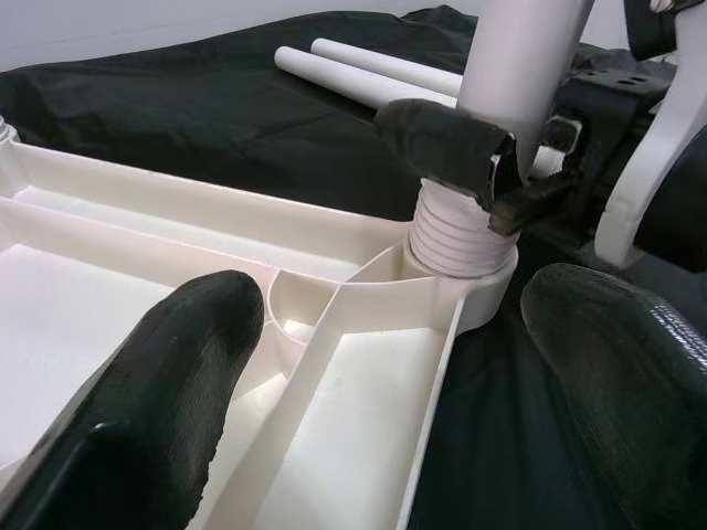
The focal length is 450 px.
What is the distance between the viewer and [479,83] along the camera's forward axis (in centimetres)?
16.7

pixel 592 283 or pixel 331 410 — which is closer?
pixel 592 283

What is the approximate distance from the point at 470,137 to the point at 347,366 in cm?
11.3

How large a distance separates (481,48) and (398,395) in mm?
143

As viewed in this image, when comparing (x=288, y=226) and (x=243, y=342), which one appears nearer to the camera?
(x=243, y=342)

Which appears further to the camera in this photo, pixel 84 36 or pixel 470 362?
pixel 84 36

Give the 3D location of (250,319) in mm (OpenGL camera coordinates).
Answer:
(-22, -12, -93)

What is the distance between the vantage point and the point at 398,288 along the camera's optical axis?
0.692ft

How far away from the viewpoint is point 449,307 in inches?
8.48

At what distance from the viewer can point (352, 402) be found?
19.4 centimetres

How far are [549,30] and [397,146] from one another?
6.5 centimetres

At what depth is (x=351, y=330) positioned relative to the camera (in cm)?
21.9

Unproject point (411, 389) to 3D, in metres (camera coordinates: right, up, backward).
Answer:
(0.024, -0.056, -0.198)

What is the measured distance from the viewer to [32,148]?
0.917 feet

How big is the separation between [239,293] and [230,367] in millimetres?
15

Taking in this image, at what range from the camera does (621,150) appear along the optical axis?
0.156m

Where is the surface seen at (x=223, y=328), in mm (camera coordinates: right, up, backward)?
(-24, -12, -81)

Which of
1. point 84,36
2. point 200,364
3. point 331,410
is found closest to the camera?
point 200,364

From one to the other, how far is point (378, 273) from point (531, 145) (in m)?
0.093

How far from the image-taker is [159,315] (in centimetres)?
7.3

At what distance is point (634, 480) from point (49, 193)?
0.346 meters

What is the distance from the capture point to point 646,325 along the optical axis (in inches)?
2.70

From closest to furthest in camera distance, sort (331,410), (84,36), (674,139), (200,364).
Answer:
(200,364) < (674,139) < (331,410) < (84,36)
